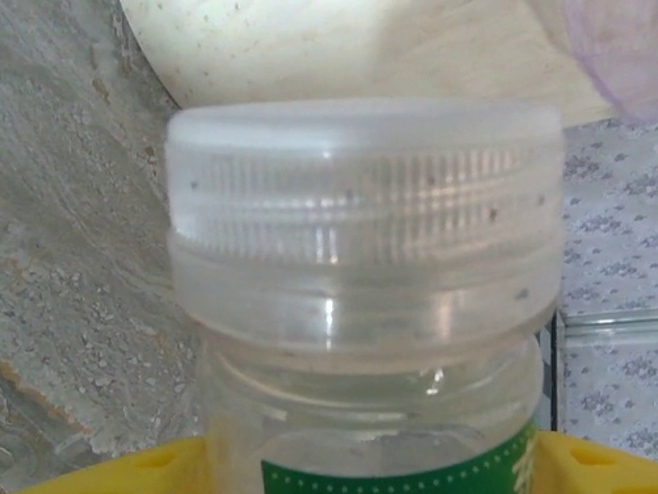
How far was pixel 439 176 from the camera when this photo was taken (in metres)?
0.063

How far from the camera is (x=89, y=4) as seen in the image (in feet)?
0.808

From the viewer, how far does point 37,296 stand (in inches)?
8.13

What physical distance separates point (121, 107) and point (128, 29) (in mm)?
42

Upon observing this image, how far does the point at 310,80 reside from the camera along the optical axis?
23.0 cm

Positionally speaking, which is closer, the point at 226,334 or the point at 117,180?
the point at 226,334

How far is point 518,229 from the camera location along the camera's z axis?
7.1cm

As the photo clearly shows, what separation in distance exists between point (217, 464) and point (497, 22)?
0.542 feet

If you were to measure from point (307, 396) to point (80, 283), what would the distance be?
0.182 metres

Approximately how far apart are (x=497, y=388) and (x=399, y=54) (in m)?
0.161

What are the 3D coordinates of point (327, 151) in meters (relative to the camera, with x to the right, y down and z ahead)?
(0.000, -0.011, 0.062)

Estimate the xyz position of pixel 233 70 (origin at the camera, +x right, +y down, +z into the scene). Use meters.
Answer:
(-0.044, -0.081, 0.243)

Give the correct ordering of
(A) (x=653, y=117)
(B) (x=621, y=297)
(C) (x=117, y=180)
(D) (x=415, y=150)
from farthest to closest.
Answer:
(B) (x=621, y=297) → (C) (x=117, y=180) → (A) (x=653, y=117) → (D) (x=415, y=150)

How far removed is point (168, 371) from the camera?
9.66 inches

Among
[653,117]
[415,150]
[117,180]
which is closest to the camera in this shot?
[415,150]

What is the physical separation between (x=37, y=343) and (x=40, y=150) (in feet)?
0.256

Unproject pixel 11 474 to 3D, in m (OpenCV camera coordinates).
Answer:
(-0.115, 0.083, 0.189)

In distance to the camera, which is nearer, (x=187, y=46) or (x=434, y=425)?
(x=434, y=425)

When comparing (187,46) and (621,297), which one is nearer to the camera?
(187,46)

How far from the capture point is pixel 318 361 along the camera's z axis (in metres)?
0.067

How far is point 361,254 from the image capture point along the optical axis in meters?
0.064

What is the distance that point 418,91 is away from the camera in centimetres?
21.5
